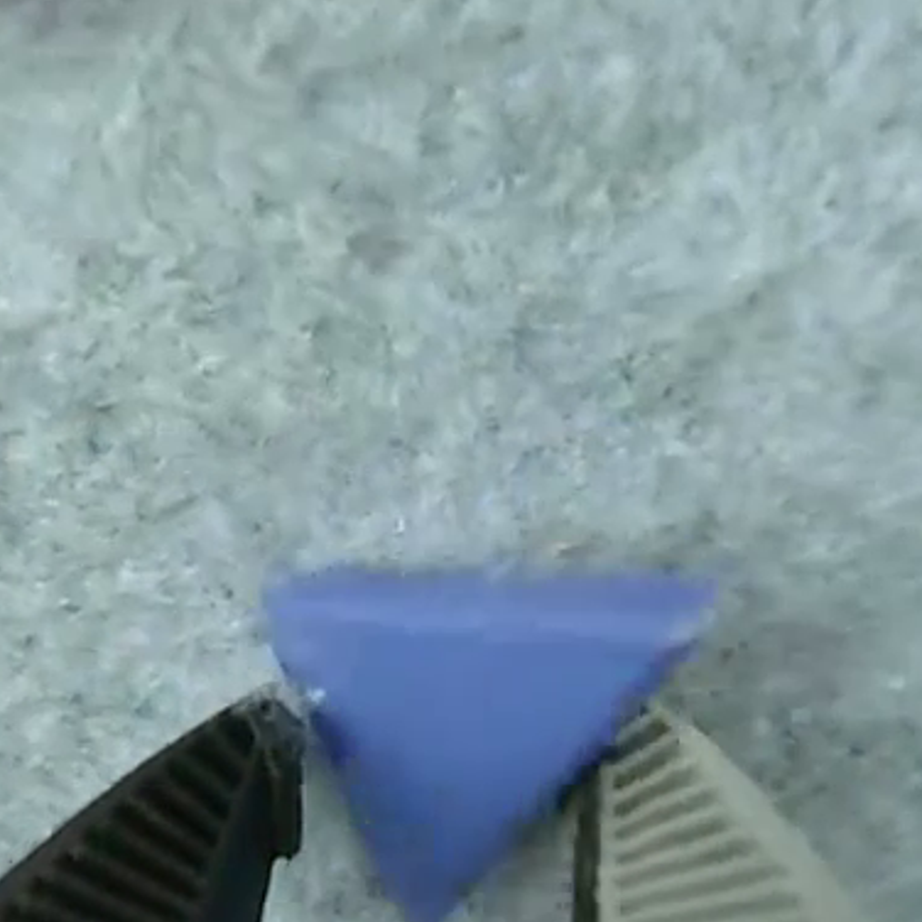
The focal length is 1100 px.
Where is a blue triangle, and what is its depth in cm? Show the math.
Location: (469, 700)
Endpoints: (369, 570), (580, 775)
Apparent size = sqrt((580 - 369)^2 + (775 - 570)^2) = 294 px
Actual size: about 2.9 cm
Depth = focal length * actual size / apparent size = 1100 * 2.9 / 294 = 10.9 cm
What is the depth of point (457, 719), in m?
0.107
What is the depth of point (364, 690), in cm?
10.7
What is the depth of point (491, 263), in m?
0.101
